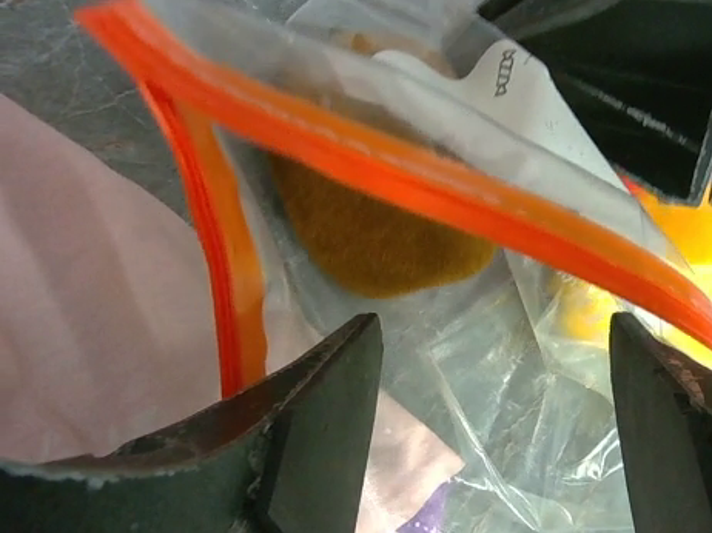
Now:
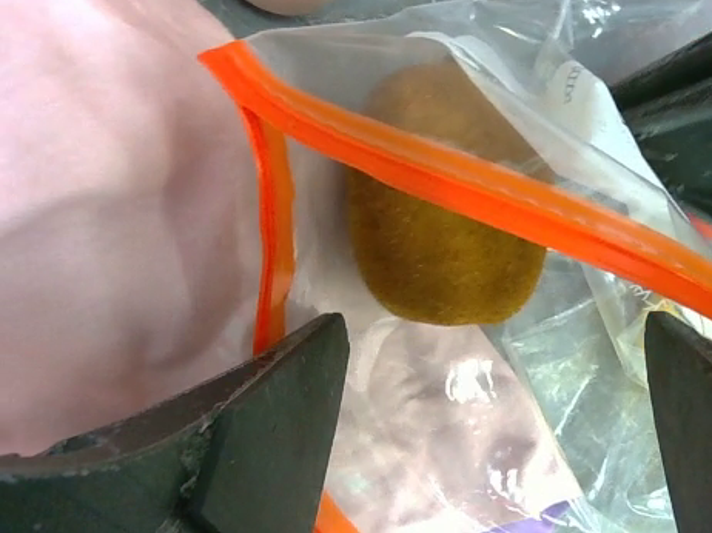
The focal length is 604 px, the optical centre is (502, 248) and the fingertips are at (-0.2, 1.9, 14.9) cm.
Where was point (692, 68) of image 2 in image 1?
[517, 0]
